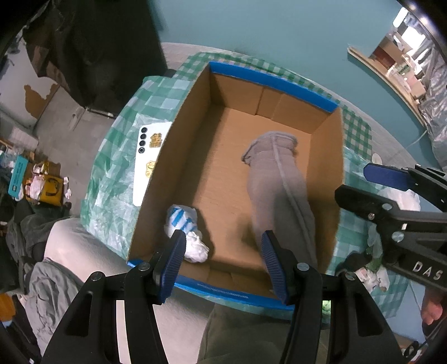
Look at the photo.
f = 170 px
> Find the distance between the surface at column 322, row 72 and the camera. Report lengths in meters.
0.604 meters.
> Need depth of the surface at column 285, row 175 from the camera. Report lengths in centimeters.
21.8 centimeters.
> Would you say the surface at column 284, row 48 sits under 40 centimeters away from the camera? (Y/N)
N.
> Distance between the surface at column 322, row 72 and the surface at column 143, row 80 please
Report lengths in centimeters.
80.9 centimeters.
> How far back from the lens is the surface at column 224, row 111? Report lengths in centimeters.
31.4 centimeters.
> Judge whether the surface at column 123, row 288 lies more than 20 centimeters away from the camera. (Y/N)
N.
